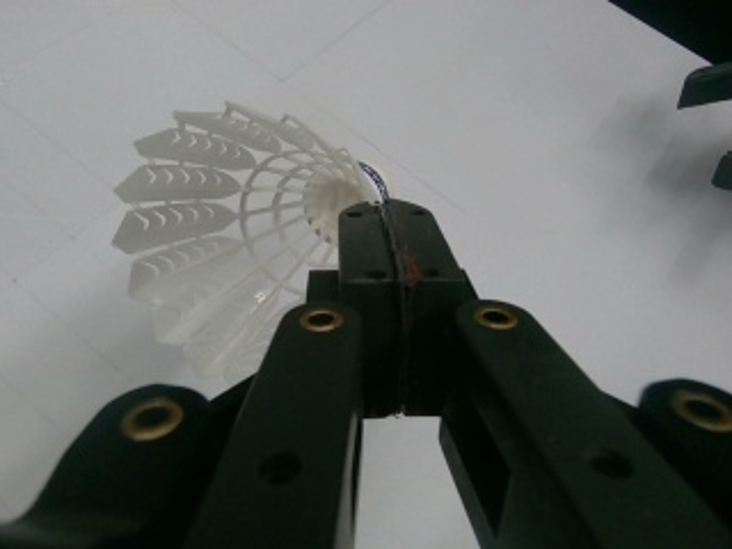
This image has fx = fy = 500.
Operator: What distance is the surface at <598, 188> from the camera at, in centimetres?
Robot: The depth is 32.1 centimetres.
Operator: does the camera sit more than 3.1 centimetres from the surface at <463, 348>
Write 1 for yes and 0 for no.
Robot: 1
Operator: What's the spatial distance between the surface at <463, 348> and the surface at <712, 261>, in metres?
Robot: Somewhere around 0.312 metres.
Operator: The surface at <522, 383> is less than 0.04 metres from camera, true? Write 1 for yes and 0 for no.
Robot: 0
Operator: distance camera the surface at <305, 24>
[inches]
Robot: That's 12.9 inches.
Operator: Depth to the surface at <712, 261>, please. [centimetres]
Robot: Roughly 31.4 centimetres.
